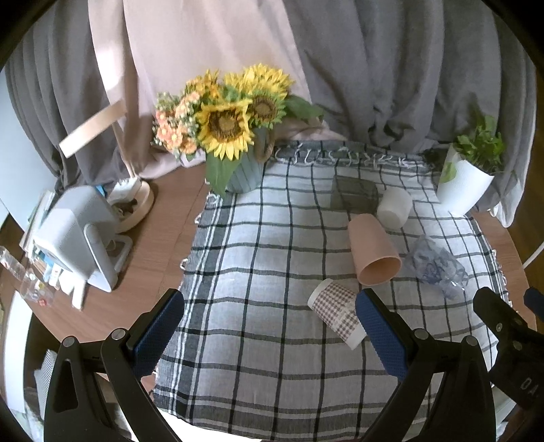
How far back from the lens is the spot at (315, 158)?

52.0 cm

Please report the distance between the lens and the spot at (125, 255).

38.4 cm

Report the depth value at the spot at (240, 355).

25.8 cm

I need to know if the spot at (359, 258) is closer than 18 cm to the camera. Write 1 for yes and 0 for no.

0

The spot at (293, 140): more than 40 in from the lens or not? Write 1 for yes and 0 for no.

0

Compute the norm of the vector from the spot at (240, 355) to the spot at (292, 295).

12.1 cm

